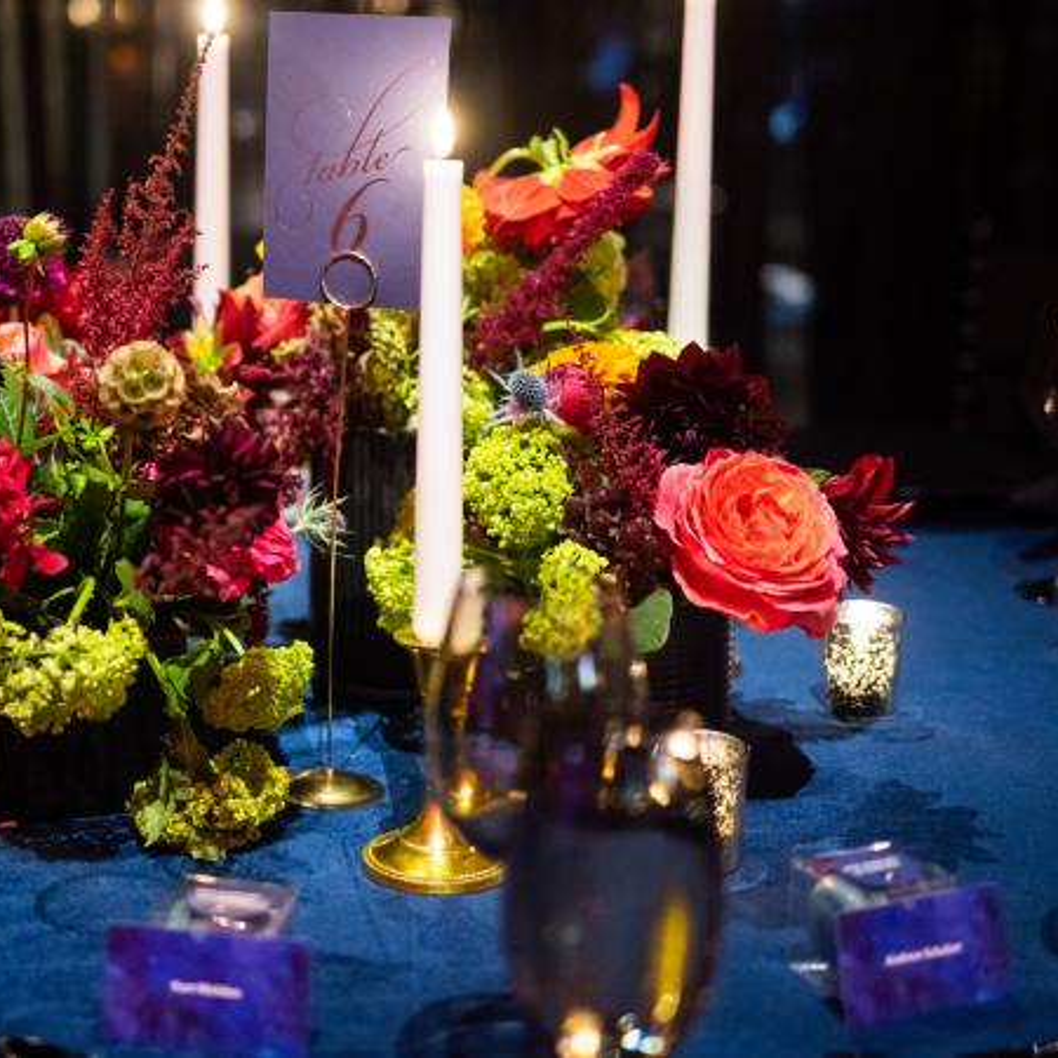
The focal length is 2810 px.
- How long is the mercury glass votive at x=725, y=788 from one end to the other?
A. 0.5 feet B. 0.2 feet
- B. 0.2 feet
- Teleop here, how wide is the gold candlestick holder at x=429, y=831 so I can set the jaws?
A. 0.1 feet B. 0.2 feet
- B. 0.2 feet
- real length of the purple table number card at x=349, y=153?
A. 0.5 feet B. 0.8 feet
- A. 0.5 feet
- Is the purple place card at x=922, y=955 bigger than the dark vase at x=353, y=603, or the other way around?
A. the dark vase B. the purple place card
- A. the dark vase
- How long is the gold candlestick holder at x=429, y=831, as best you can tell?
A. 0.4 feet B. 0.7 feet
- A. 0.4 feet
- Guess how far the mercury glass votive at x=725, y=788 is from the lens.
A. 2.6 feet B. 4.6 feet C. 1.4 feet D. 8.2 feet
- B. 4.6 feet
